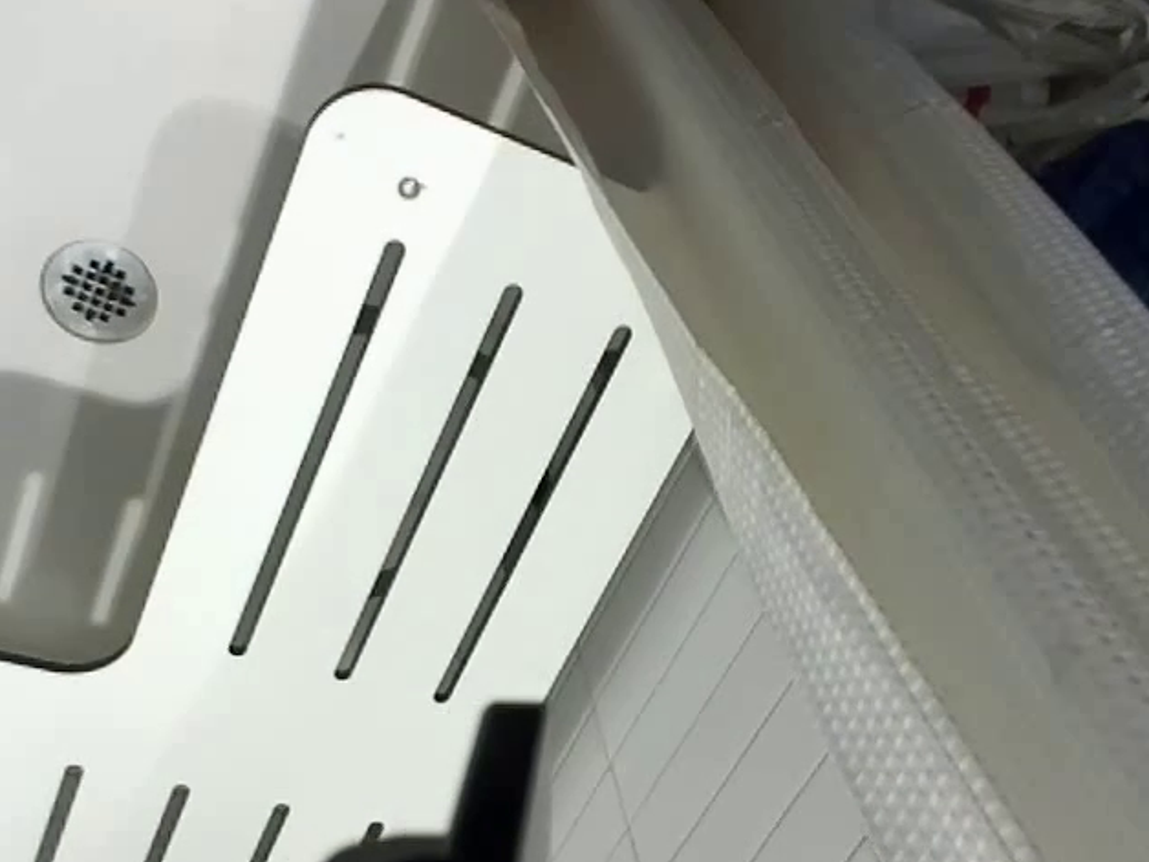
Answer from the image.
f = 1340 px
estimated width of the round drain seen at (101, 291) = 11.4 cm
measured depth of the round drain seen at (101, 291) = 139.9 cm
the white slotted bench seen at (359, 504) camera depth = 104.9 cm
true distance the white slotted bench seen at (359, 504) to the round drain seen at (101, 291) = 55.4 cm
